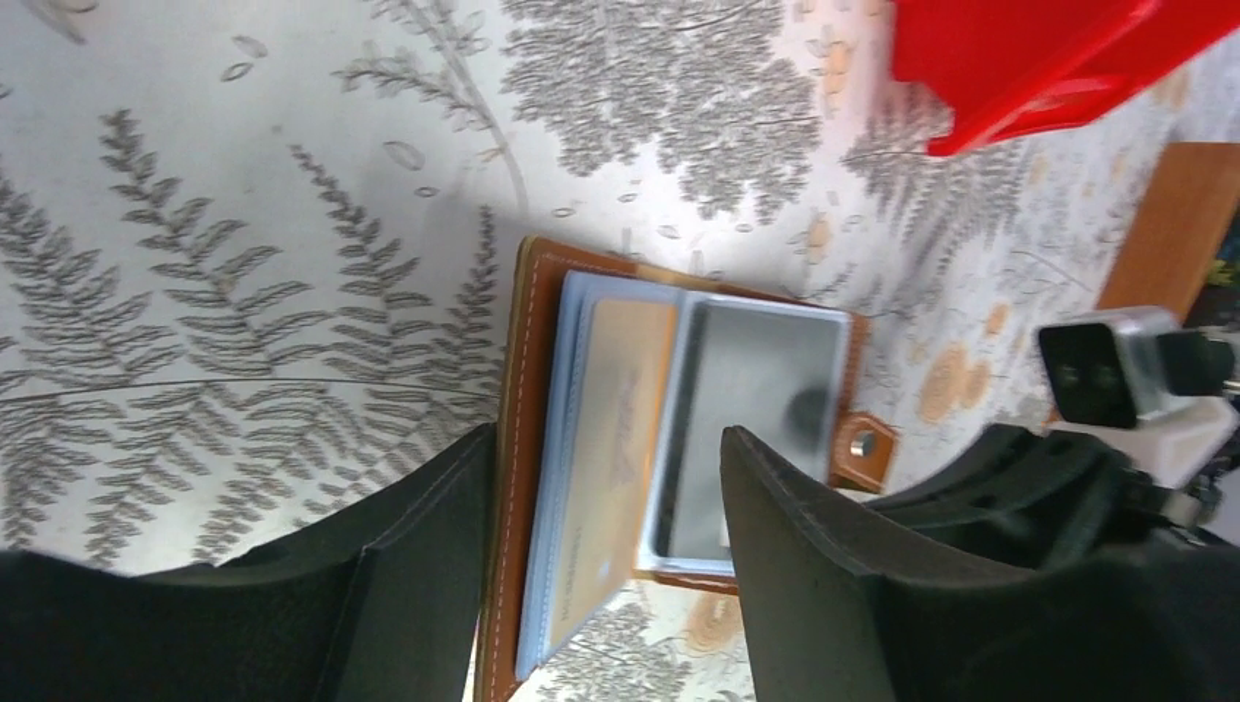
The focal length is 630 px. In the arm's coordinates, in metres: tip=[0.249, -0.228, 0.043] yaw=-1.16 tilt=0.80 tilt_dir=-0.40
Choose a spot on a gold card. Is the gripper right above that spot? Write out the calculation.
Gold card: pixel (635, 325)
Spot straight below the gripper: (606, 432)
Error right in the image ≈ 0.014 m
Error up in the image ≈ 0.022 m
Image right, in the arm's axes = (cos(yaw), sin(yaw)) = (cos(-1.16), sin(-1.16)) = (0.399, -0.917)
Image up, in the arm's axes = (-sin(yaw), cos(yaw)) = (0.917, 0.399)
Move = error right × image right + error up × image up = 0.014 × (0.399, -0.917) + 0.022 × (0.917, 0.399) = (0.026, -0.004) m
Goal = tip + move = (0.249, -0.228) + (0.026, -0.004) = (0.275, -0.232) m
Distance to move = √(0.026² + (-0.004)²) = 0.026 m
Lined up (within 0.02 m)? 0.026 ≥ 0.02, so no
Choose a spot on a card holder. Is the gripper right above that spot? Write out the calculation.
Card holder: pixel (863, 445)
Spot straight below the gripper: (606, 432)
Error right in the image ≈ 0.099 m
Error up in the image ≈ -0.031 m
Image right, in the arm's axes = (cos(yaw), sin(yaw)) = (cos(-1.16), sin(-1.16)) = (0.399, -0.917)
Image up, in the arm's axes = (-sin(yaw), cos(yaw)) = (0.917, 0.399)
Move = error right × image right + error up × image up = 0.099 × (0.399, -0.917) + (-0.031) × (0.917, 0.399) = (0.011, -0.103) m
Goal = tip + move = (0.249, -0.228) + (0.011, -0.103) = (0.260, -0.331) m
Distance to move = √(0.011² + (-0.103)²) = 0.104 m
Lined up (within 0.02 m)? 0.104 ≥ 0.02, so no
